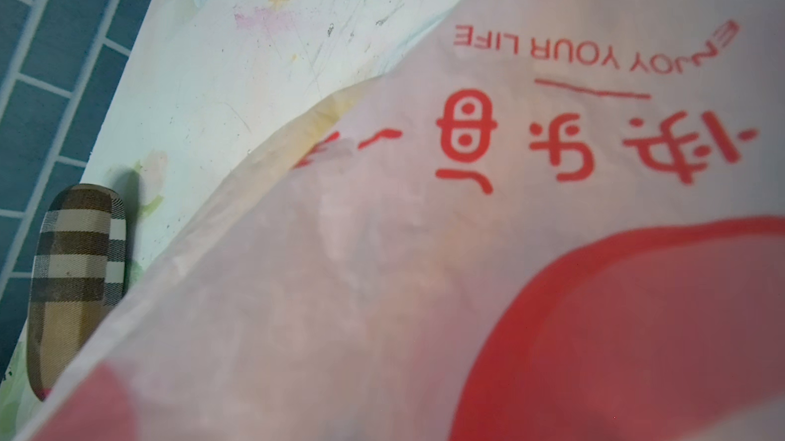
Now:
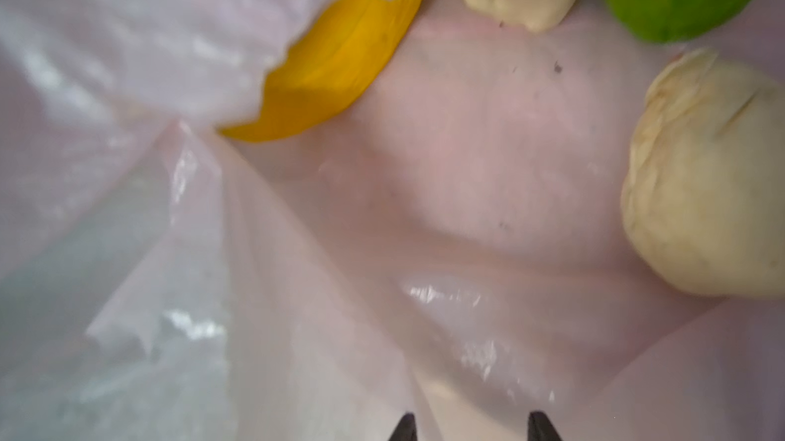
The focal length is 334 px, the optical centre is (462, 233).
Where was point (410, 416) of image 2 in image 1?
moved
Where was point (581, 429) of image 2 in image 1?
out of view
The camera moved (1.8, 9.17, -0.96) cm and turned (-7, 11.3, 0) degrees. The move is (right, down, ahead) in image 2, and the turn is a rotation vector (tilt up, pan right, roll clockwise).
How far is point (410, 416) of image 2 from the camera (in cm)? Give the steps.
In image 1: it moved, so can't triangulate
Depth ≈ 9.1 cm
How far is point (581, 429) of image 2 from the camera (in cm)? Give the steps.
In image 1: out of view, so can't triangulate
Depth ≈ 15.9 cm
